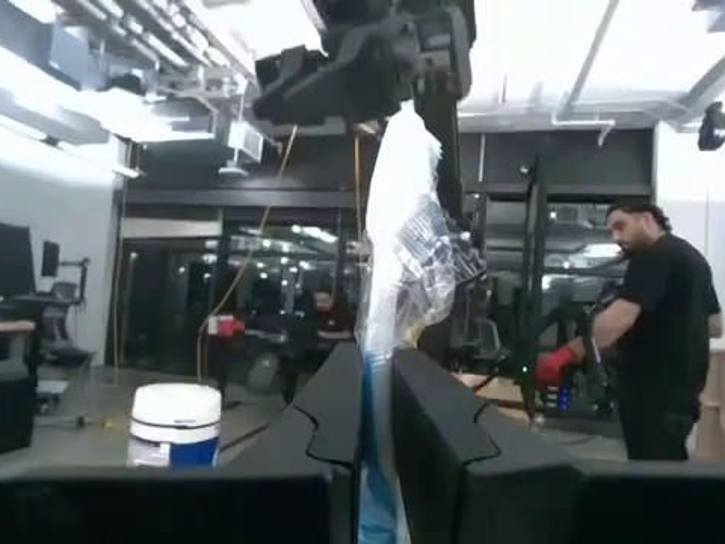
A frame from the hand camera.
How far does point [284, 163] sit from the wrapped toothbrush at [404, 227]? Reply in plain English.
I get 5.29 m.
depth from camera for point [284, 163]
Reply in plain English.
The depth is 5.21 m.
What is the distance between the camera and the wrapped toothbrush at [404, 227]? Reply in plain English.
The wrapped toothbrush at [404, 227] sits about 0.11 m away.
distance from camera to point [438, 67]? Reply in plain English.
It's about 0.33 m away.
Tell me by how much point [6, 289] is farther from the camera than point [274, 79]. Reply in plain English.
It's 3.14 m deeper.
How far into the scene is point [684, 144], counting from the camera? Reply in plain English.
Depth: 4.47 m.
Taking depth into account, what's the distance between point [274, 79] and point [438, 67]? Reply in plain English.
They're about 0.15 m apart.
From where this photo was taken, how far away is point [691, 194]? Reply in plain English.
Point [691, 194] sits about 4.42 m away.
